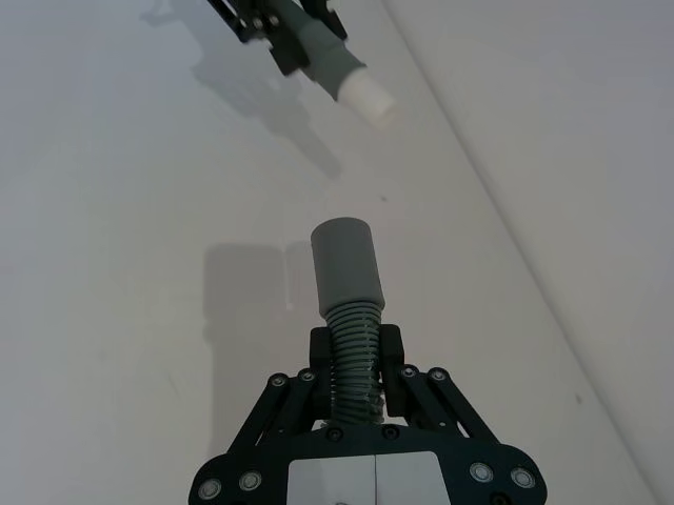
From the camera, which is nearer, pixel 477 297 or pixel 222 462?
pixel 222 462

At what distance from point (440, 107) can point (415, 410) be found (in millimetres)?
421

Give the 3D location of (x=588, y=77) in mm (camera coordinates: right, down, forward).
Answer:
(224, -158, 369)

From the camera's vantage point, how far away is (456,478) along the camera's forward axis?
3.70 inches

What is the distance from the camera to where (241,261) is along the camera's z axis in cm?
26.5

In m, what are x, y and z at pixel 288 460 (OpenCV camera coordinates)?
(-0.012, 0.051, 0.100)

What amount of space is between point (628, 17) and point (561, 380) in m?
0.31

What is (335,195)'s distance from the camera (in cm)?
33.0

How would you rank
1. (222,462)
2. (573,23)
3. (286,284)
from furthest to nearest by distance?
(573,23)
(286,284)
(222,462)

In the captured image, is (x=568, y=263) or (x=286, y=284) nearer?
(x=286, y=284)

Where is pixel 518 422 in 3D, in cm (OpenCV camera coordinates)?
(14.3, 13.6, 32.8)

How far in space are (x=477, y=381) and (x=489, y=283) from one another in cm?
9.5

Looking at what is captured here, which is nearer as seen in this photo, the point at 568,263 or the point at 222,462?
the point at 222,462

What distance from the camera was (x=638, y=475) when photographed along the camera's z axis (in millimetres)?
380

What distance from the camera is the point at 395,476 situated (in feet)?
0.31

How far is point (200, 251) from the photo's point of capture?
255mm

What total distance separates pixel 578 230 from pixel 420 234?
177 millimetres

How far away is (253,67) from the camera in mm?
339

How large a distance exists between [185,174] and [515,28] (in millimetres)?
352

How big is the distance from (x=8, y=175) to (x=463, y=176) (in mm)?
368

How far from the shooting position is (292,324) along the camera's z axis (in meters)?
0.26

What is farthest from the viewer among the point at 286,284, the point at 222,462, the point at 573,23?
the point at 573,23

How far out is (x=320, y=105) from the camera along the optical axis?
36.2 centimetres
